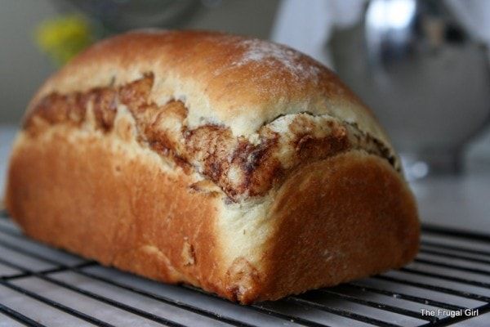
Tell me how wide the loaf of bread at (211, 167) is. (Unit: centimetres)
11.8 cm

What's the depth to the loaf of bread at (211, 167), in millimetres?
456 mm

